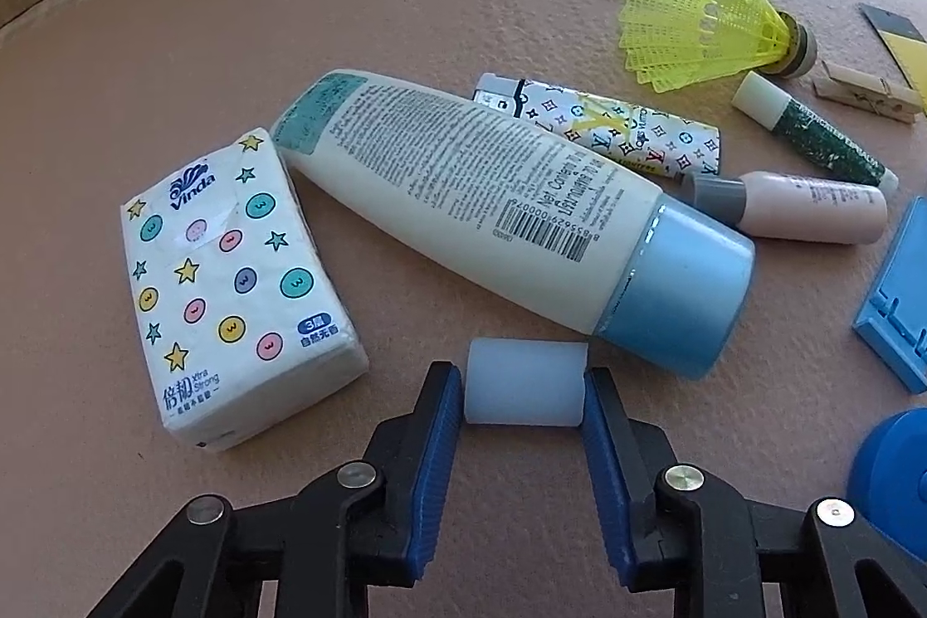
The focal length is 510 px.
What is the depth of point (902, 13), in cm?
22.9
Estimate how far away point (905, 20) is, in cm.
22.5
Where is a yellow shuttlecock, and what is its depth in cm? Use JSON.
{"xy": [694, 21], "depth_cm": 14.4}
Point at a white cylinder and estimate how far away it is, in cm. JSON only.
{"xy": [528, 383], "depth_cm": 11.8}
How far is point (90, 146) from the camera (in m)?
0.160
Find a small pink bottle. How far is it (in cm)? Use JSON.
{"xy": [763, 204], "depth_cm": 13.9}
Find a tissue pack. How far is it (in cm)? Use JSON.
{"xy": [247, 335], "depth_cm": 10.3}
